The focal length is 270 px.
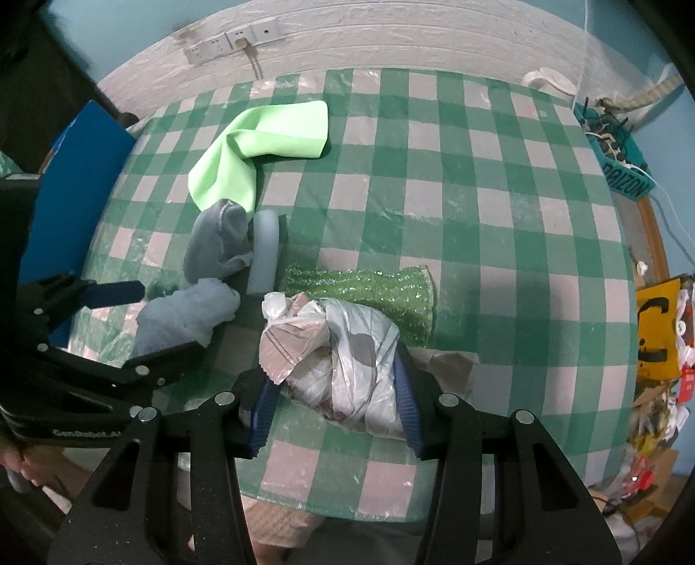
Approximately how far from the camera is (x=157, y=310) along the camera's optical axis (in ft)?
0.50

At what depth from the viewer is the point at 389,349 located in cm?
10.7

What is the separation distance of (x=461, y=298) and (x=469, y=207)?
7.5 centimetres

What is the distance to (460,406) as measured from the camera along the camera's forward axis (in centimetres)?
7.1

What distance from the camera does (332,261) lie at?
194 mm

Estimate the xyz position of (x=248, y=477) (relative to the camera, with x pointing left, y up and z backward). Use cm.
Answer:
(5.5, -12.3, -12.9)

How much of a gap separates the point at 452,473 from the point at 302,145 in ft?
0.79

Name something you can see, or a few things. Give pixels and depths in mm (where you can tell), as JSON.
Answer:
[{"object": "green-and-white check cover", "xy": [478, 183], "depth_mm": 191}, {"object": "crumpled grey-and-white plastic bag", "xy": [334, 352], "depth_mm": 101}, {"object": "teal basket", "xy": [616, 152]}]

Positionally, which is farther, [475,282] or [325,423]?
[475,282]

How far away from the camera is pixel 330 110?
0.755ft

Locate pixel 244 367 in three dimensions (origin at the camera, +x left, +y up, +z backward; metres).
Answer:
(0.064, -0.060, -0.173)

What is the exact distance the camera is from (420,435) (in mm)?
65

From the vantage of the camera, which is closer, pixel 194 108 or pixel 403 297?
pixel 403 297

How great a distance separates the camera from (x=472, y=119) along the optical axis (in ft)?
0.67

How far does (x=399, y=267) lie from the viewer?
7.30 inches

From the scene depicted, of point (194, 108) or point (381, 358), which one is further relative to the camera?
point (194, 108)

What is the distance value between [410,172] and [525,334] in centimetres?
15.5

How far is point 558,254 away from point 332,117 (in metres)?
0.24
